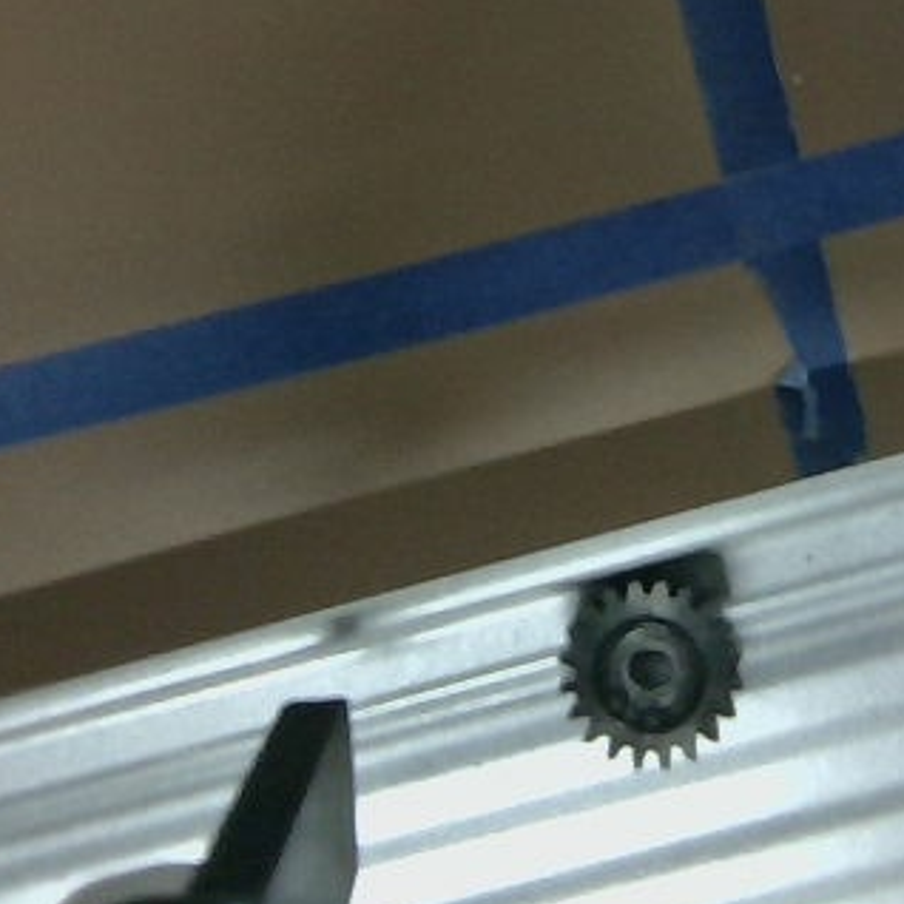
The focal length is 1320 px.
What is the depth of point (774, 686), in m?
0.165
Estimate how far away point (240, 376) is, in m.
0.165
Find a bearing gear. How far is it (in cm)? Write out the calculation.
Position in the image: (649, 658)
Opposite edges: (567, 672), (737, 672)
Apparent span = 737 - 567 = 170 px
Physical span ≈ 2.0 cm
Depth = focal length · physical span / apparent span = 1320 · 2.0 / 170 = 15.5 cm
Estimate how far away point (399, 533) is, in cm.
16.6
